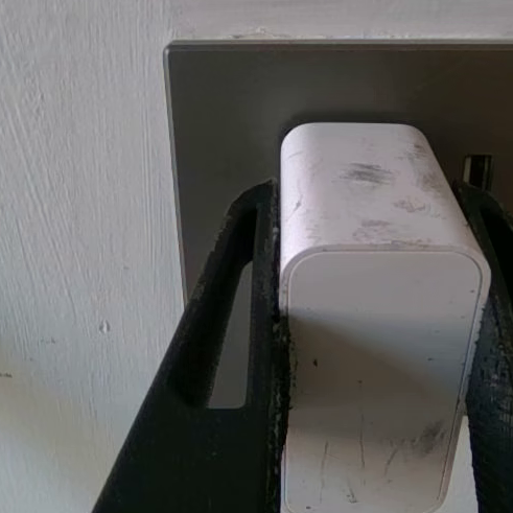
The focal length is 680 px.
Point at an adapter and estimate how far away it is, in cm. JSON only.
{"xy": [382, 312], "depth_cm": 9.6}
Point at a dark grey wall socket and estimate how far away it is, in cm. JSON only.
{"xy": [391, 93], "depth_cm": 13.4}
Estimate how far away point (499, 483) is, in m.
0.084
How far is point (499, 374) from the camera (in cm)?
8.7
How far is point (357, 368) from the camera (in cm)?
10.0
